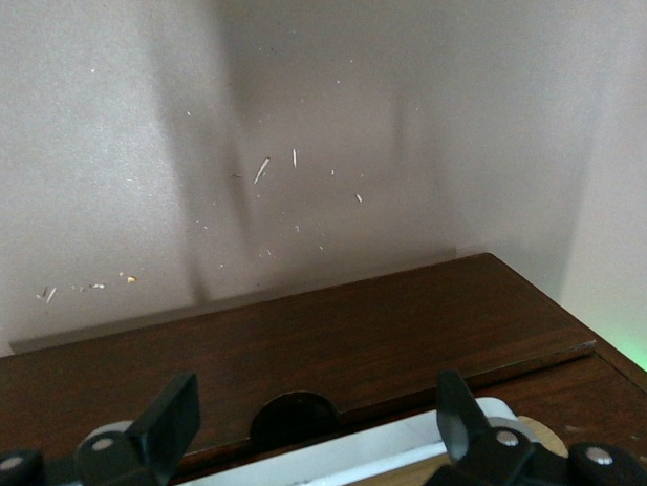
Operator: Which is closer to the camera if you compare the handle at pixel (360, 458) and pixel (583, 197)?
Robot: handle at pixel (360, 458)
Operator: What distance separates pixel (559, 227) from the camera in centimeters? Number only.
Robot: 31.5
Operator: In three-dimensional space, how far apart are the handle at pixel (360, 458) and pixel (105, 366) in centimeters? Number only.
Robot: 16.3
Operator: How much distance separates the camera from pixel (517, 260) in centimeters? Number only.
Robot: 31.9
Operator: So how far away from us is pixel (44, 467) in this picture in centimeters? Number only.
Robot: 10.4
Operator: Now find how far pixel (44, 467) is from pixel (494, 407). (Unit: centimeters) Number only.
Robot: 14.8
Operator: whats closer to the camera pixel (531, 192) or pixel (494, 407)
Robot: pixel (494, 407)
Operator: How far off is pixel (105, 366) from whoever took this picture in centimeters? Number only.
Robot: 22.6
